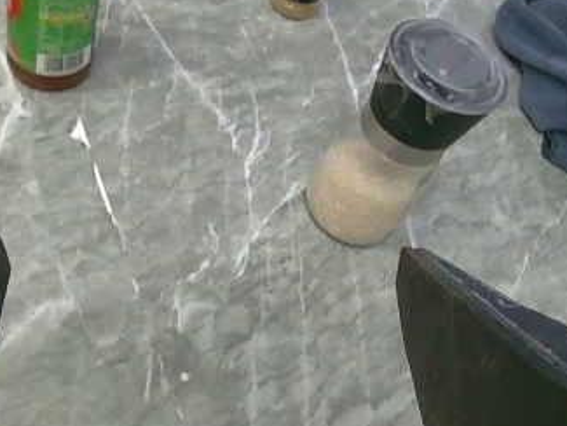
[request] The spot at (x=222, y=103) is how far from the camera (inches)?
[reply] I'd say 17.8 inches.
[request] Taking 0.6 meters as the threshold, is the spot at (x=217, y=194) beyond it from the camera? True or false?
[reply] False.
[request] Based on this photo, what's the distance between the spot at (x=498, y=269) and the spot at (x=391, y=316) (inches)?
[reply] About 3.5 inches, straight-line.
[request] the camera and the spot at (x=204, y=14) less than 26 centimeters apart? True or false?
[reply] False.
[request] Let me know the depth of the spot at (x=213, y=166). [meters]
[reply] Close to 0.422 meters.
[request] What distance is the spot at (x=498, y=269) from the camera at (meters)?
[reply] Depth: 0.447 meters.
